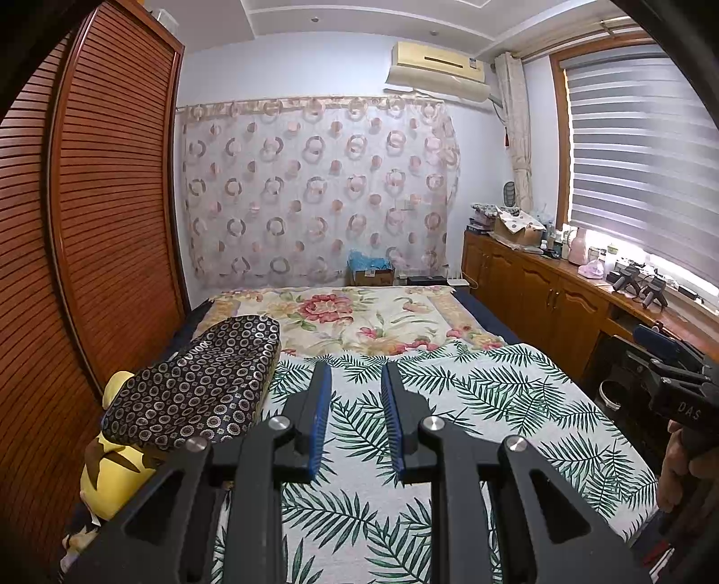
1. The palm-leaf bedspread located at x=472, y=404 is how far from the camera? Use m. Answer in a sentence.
In camera coordinates, the palm-leaf bedspread located at x=472, y=404 has a depth of 0.38 m.
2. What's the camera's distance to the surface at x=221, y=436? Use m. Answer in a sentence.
The camera is separated from the surface at x=221, y=436 by 0.23 m.
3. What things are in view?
There is a bed with patterned covers, a slatted wardrobe, a patterned curtain, an air conditioner, wooden cabinets, a window blind and a yellow plush toy.
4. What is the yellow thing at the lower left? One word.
Plush
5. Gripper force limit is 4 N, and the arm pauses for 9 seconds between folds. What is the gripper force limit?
The gripper force limit is 4 N.
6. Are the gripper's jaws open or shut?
Open, with a gap between
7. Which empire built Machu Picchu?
Machu Picchu was built by the Inca Empire.
